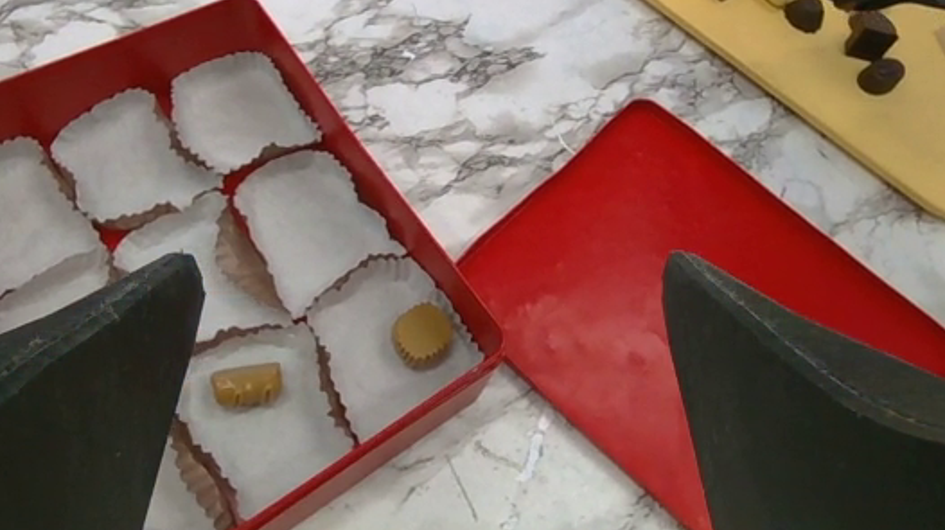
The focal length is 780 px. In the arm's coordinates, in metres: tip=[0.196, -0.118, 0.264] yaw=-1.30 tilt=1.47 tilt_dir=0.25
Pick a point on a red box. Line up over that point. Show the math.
Red box: pixel (29, 106)
Going straight down, the gripper lands at: (357, 517)
Offset right in the picture ≈ -0.185 m
Offset up in the picture ≈ 0.186 m
Picture right, in the arm's axes = (cos(yaw), sin(yaw)) = (cos(-1.30), sin(-1.30)) = (0.267, -0.964)
Picture up, in the arm's axes = (-sin(yaw), cos(yaw)) = (0.964, 0.267)
Move = offset right × picture right + offset up × picture up = -0.185 × (0.267, -0.964) + 0.186 × (0.964, 0.267) = (0.130, 0.228) m
Target = tip + move = (0.196, -0.118) + (0.130, 0.228) = (0.326, 0.110) m
Distance to move = √(0.130² + 0.228²) = 0.262 m
Lined up before moving (within 0.02 m)? 0.262 ≥ 0.02, so no
